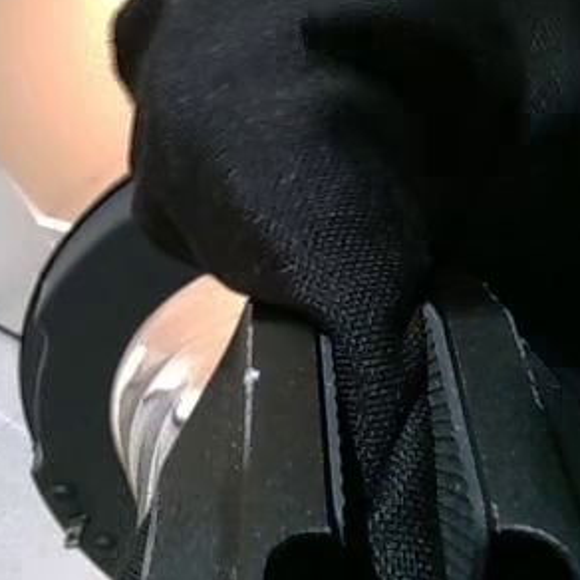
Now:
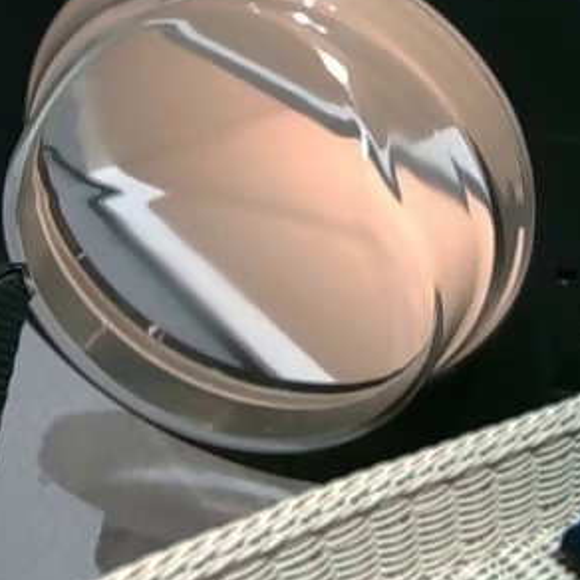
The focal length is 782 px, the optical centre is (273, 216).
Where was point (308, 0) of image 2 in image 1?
hidden
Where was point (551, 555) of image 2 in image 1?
out of view
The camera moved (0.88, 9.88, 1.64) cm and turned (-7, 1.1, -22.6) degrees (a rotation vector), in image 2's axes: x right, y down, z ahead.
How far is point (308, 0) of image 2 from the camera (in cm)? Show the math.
Same point in image 1: hidden, so can't triangulate
Estimated depth ≈ 35.1 cm
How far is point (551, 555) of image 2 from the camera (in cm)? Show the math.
Same point in image 1: out of view, so can't triangulate
Estimated depth ≈ 38.9 cm
